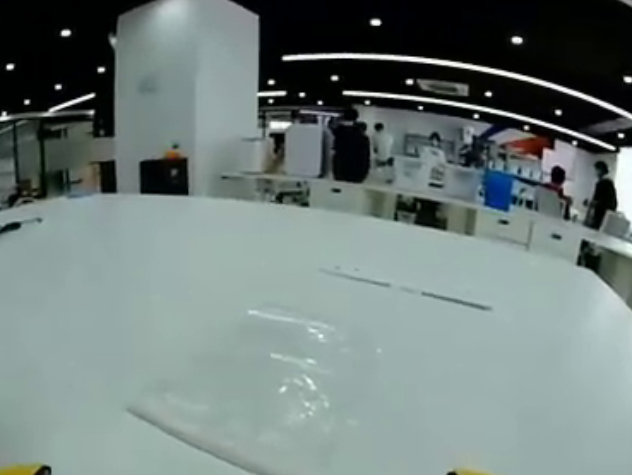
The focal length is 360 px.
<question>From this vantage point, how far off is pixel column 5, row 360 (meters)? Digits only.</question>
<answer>0.256</answer>
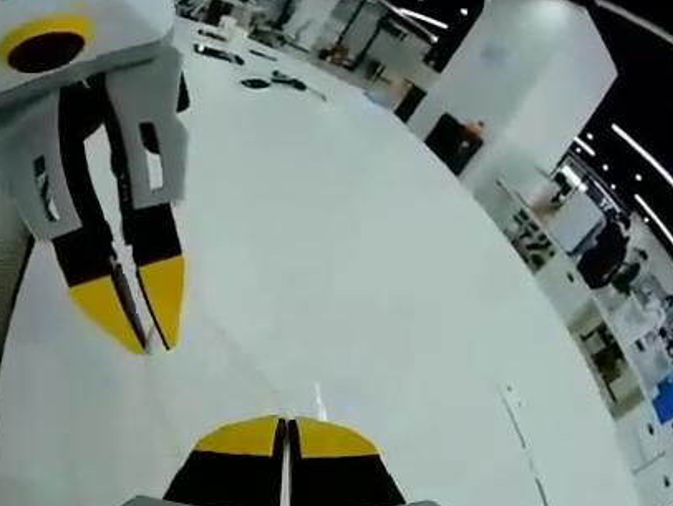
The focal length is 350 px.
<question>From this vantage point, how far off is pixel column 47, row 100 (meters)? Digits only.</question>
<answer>0.089</answer>
